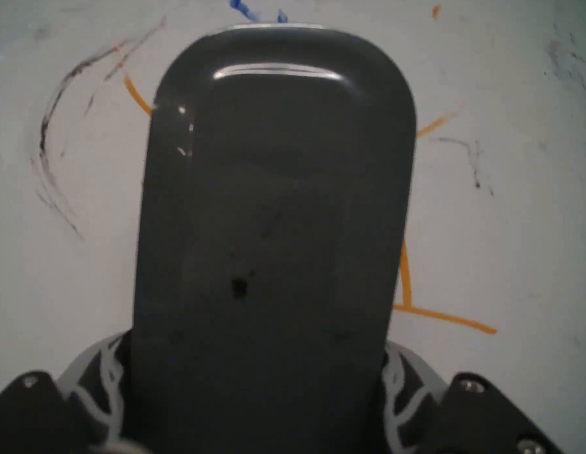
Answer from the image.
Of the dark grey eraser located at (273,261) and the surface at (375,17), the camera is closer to the dark grey eraser located at (273,261).
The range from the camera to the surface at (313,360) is 3.3 inches.
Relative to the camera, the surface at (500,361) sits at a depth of 3.9 inches.
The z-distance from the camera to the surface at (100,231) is 3.8 inches.
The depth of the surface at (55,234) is 3.8 inches.
